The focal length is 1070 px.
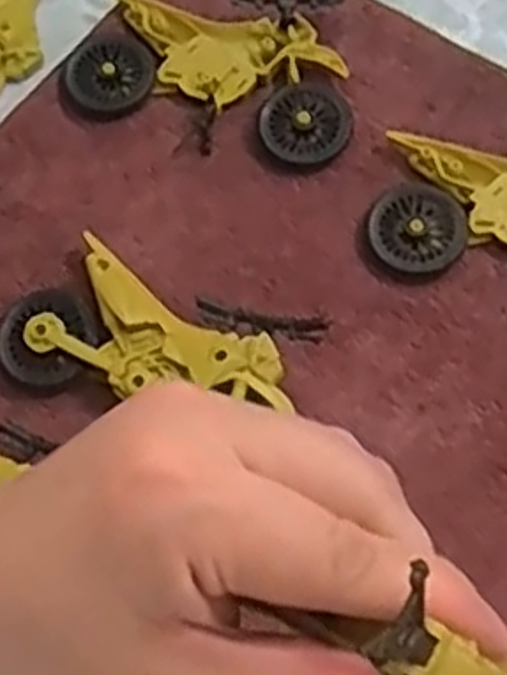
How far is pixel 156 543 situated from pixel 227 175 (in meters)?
0.243

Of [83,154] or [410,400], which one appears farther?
[83,154]

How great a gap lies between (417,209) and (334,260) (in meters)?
0.038

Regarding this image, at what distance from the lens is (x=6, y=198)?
0.426 meters

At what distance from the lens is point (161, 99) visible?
441 mm

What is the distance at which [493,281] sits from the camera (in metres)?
0.405

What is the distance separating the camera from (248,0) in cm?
44.3

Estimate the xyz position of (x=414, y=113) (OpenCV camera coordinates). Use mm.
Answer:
(66, -92, 436)

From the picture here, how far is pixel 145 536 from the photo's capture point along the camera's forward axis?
0.206m

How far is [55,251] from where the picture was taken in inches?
16.32

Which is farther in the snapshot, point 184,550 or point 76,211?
point 76,211

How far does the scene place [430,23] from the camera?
46.3 centimetres

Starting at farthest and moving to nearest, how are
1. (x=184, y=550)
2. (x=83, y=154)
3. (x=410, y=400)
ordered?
1. (x=83, y=154)
2. (x=410, y=400)
3. (x=184, y=550)

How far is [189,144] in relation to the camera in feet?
1.423

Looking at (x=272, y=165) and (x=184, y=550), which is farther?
(x=272, y=165)

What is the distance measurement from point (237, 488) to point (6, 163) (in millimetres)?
260

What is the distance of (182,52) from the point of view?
17.49 inches

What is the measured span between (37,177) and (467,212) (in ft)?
0.560

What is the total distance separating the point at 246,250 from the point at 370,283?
4.9 cm

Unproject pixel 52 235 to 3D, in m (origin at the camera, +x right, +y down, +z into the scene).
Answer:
(-0.079, -0.040, 0.418)

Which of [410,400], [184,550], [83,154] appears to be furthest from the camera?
[83,154]

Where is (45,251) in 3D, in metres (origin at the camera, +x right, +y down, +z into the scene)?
(-0.081, -0.033, 0.415)

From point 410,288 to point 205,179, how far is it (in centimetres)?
9.3
